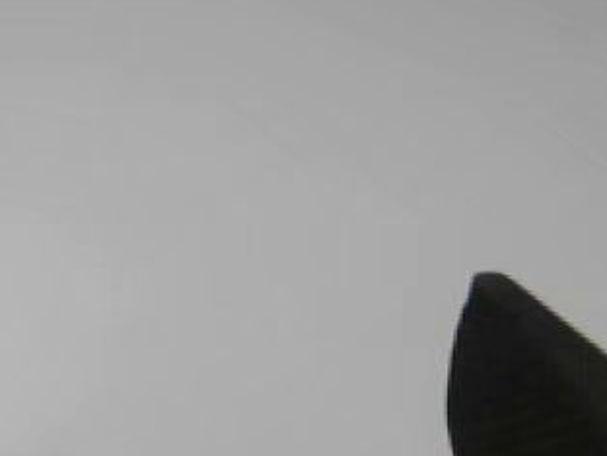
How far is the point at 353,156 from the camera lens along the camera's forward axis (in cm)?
32.8

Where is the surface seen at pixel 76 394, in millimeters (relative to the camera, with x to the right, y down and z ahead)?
(-69, 51, 291)

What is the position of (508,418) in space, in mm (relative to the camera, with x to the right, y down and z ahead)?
(22, 20, 107)

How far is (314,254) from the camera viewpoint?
12.38 inches

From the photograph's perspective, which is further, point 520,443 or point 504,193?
point 504,193

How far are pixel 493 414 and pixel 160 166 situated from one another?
223 mm

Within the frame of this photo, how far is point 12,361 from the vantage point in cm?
29.2

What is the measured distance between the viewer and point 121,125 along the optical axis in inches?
12.72

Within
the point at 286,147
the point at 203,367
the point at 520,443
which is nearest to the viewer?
the point at 520,443

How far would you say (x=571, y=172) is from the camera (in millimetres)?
334

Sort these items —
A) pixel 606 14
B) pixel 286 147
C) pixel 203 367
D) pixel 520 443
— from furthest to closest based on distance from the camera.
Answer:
1. pixel 606 14
2. pixel 286 147
3. pixel 203 367
4. pixel 520 443

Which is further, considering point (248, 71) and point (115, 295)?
point (248, 71)

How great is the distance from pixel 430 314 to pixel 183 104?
0.109 m

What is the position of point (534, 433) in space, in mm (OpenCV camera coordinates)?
(23, 21, 101)

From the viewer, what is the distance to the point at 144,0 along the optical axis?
34.1cm

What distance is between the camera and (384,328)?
308 millimetres

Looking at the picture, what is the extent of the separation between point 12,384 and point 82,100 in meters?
0.099

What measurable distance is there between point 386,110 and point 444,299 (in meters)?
0.069

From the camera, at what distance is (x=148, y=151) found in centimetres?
32.1

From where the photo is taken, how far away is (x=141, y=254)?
30.8cm

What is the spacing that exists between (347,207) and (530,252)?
61 millimetres

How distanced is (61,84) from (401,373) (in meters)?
0.150

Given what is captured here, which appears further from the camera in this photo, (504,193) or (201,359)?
(504,193)
